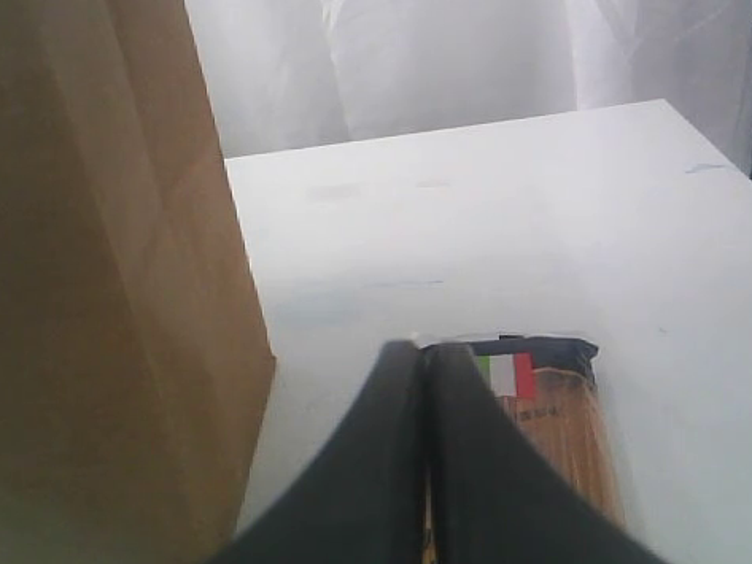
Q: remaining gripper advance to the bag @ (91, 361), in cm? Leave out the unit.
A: 12.9
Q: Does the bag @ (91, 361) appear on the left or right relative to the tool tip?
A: left
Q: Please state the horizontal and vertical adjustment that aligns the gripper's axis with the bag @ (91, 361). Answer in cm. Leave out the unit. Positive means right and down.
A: [-10.9, 7.1]
